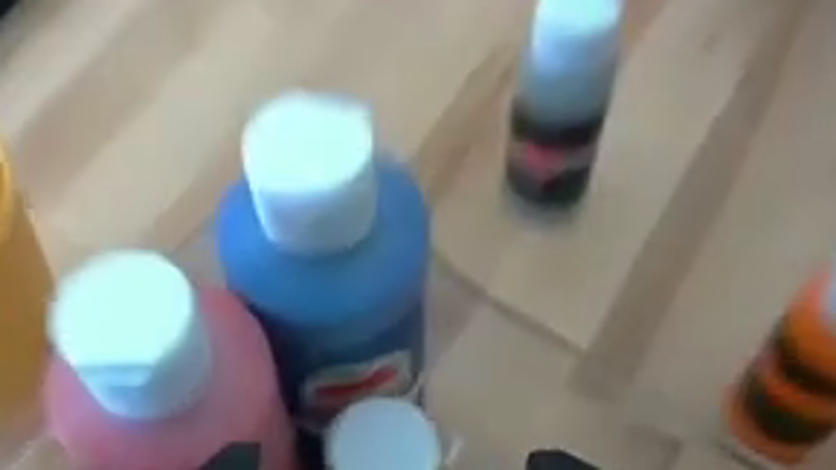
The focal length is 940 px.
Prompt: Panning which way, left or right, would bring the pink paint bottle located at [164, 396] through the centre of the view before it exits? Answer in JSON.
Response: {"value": "left"}

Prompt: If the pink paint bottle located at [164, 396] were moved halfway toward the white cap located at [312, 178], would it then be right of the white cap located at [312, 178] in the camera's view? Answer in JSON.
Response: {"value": "no"}

